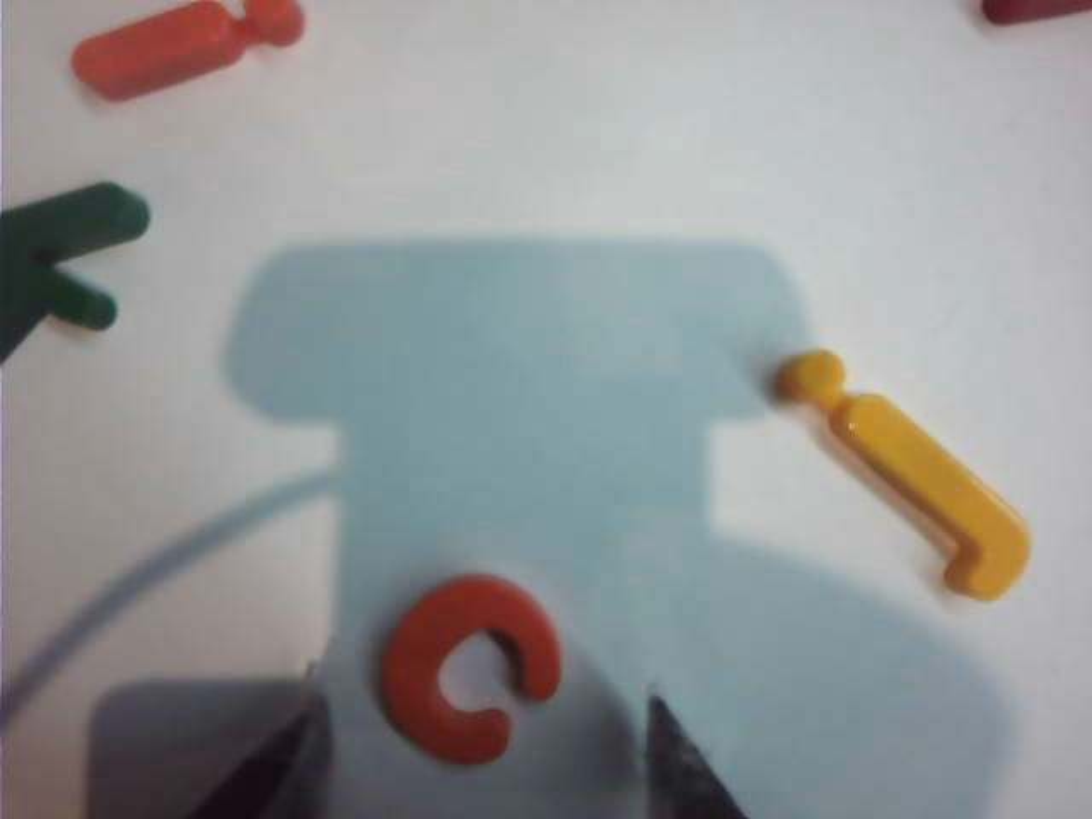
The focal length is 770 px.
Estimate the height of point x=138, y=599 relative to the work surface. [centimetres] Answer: 0.0 centimeters
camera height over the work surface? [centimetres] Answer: 11.0 centimeters
